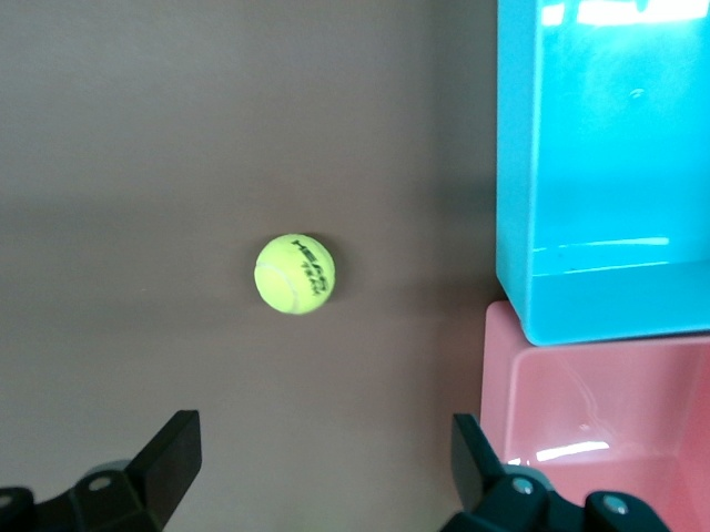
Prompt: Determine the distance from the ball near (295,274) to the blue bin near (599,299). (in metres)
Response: 0.249 m

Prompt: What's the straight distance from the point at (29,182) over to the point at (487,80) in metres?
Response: 0.394 m

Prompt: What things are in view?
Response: A tennis ball, two plastic bins and black gripper fingers are in view on a grey surface.

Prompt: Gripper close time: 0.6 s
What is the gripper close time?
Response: 0.6 s

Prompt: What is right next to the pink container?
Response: The blue bin

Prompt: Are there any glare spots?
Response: Yes, bright reflections on the shiny plastic

